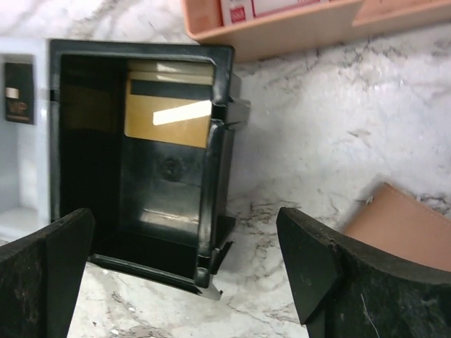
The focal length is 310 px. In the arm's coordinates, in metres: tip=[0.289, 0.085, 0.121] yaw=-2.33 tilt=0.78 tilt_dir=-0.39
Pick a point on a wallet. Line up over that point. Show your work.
Wallet: pixel (397, 224)
Where the gripper would land: (207, 198)
Error right in the picture ~ 0.111 m
Error up in the picture ~ -0.023 m
Picture right, in the arm's axes = (cos(yaw), sin(yaw)) = (cos(-2.33), sin(-2.33)) = (-0.688, -0.725)
Picture up, in the arm's axes = (-sin(yaw), cos(yaw)) = (0.725, -0.688)
Move = error right * picture right + error up * picture up = 0.111 * (-0.688, -0.725) + (-0.023) * (0.725, -0.688) = (-0.093, -0.065) m
Target = tip + move = (0.289, 0.085) + (-0.093, -0.065) = (0.196, 0.020) m
Distance to move = sqrt((-0.093)**2 + (-0.065)**2) = 0.113 m
Lined up before moving (within 0.02 m)? 0.113 >= 0.02, so no
